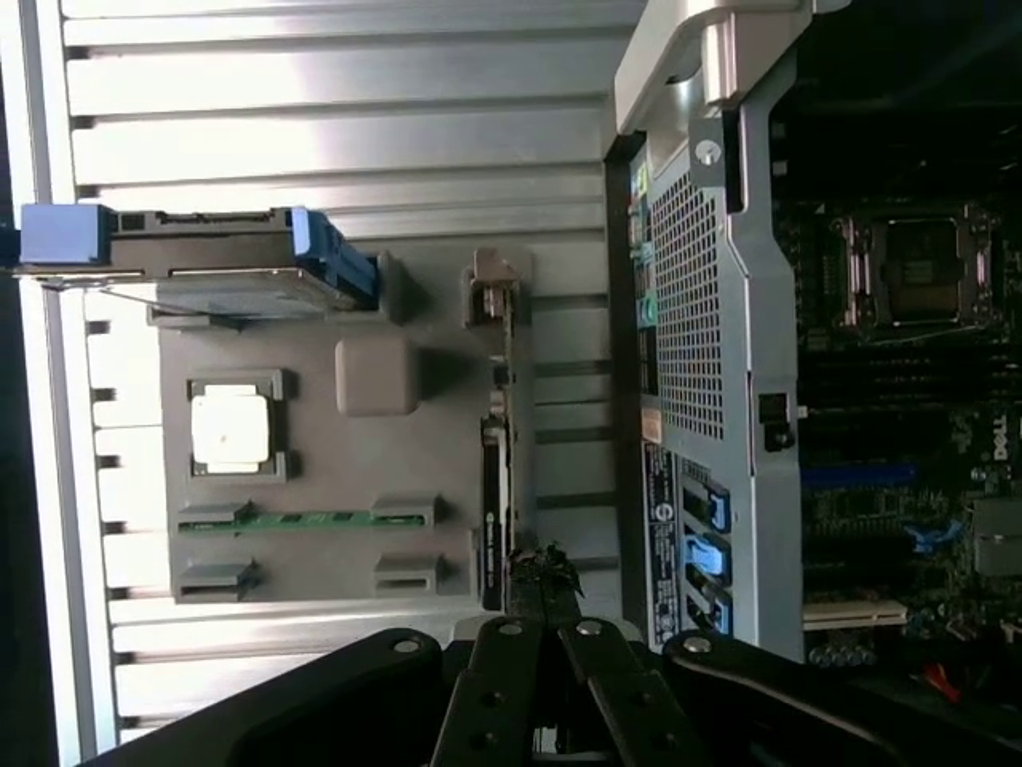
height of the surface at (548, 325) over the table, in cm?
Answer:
0.0 cm
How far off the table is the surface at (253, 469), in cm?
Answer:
1.9 cm
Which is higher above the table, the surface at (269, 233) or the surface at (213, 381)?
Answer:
the surface at (269, 233)
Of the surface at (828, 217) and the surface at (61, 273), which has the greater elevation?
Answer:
the surface at (61, 273)
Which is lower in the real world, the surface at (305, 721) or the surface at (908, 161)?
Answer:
the surface at (908, 161)
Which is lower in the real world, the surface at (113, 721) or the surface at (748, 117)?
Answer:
the surface at (113, 721)
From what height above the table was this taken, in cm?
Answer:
37.5 cm
